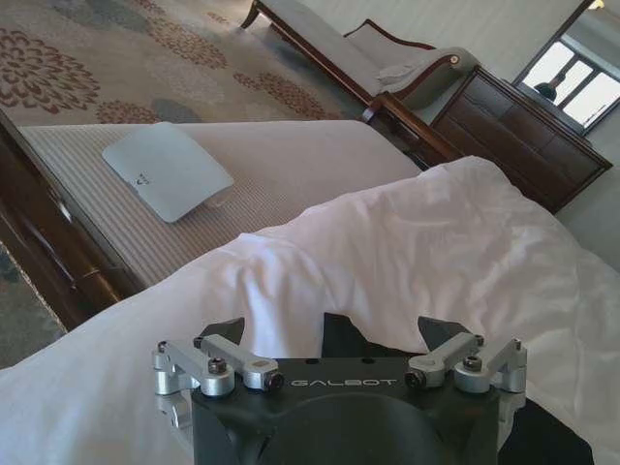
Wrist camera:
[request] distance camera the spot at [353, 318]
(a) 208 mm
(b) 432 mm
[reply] (b) 432 mm
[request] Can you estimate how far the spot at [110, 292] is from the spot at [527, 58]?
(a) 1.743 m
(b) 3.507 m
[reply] (b) 3.507 m
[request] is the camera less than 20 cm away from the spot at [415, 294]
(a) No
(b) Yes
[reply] (a) No
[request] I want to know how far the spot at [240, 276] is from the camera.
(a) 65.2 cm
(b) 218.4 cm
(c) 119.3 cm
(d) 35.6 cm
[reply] (d) 35.6 cm
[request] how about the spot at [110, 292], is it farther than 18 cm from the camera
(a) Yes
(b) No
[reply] (a) Yes
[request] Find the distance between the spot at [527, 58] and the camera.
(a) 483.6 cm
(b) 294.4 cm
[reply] (b) 294.4 cm
